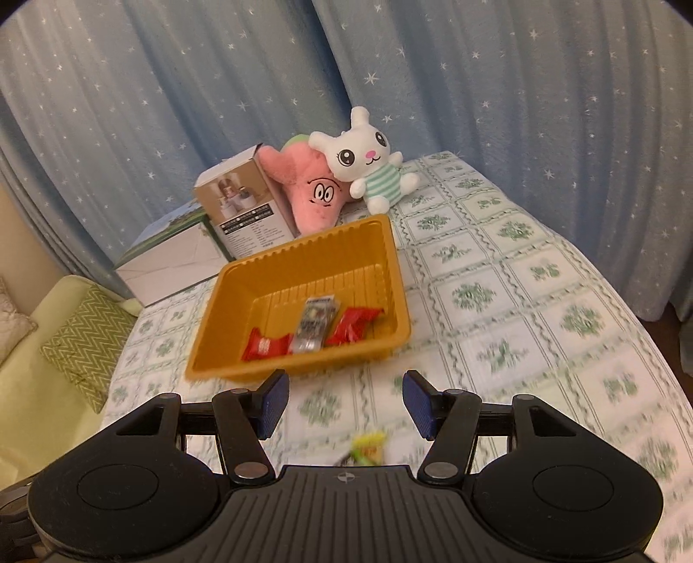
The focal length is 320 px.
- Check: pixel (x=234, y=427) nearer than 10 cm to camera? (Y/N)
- Y.
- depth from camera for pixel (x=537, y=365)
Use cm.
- 27.1 cm.
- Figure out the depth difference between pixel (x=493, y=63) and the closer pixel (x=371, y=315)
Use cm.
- 16.1 cm.
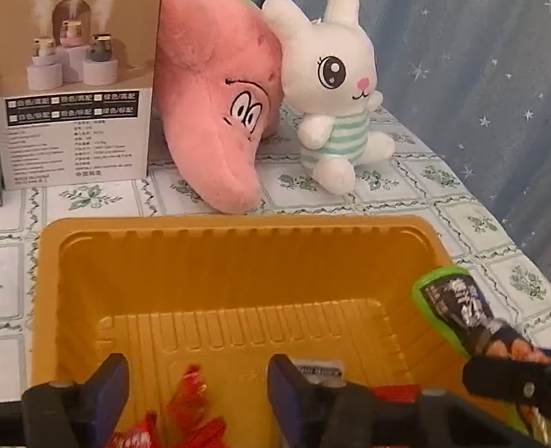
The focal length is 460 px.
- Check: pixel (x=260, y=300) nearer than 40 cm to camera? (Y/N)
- Y.
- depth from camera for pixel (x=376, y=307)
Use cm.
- 34.7 cm.
